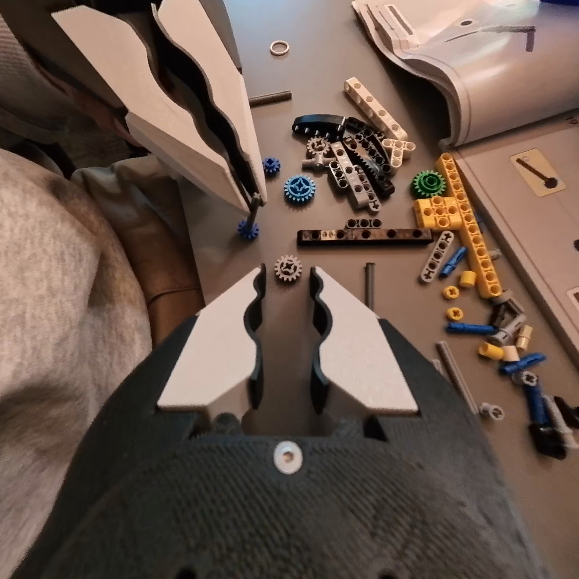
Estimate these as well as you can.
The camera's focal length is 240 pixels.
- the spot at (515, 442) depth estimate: 13 centimeters.
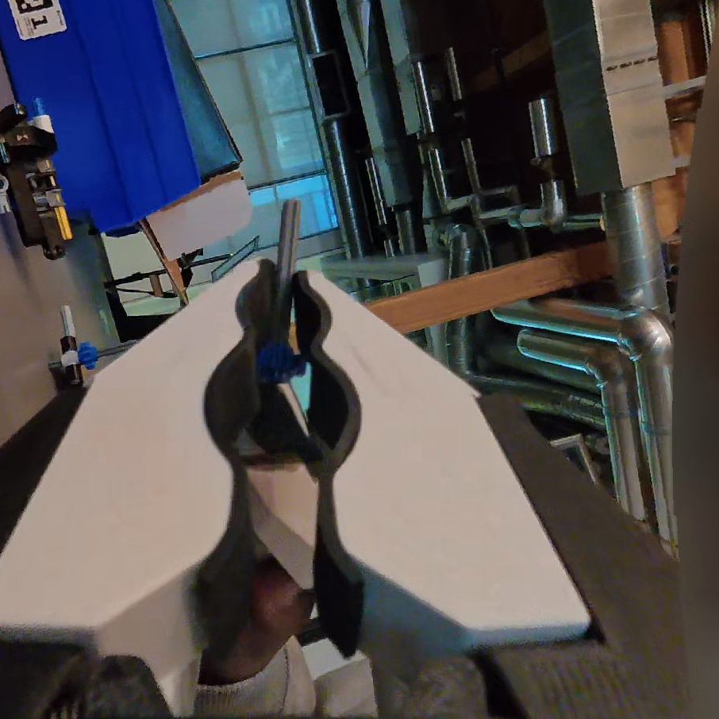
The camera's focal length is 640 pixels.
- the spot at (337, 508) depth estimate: 8 centimeters.
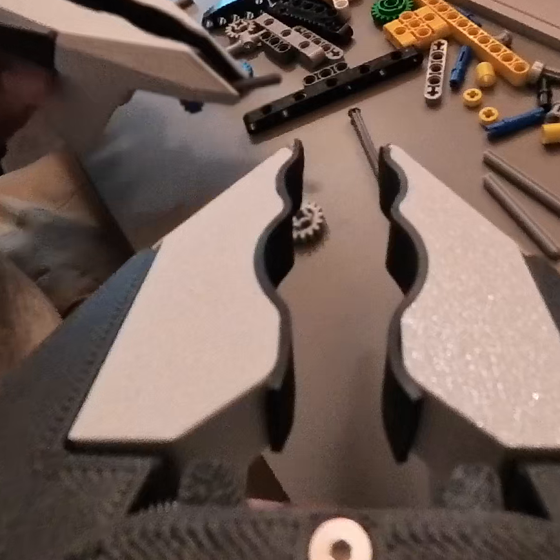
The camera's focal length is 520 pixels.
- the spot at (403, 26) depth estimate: 23 centimeters.
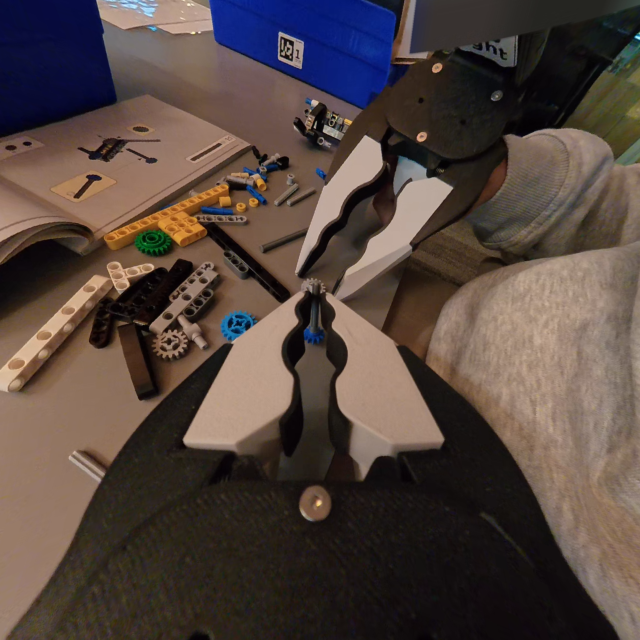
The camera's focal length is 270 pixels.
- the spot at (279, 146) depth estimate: 30 centimeters.
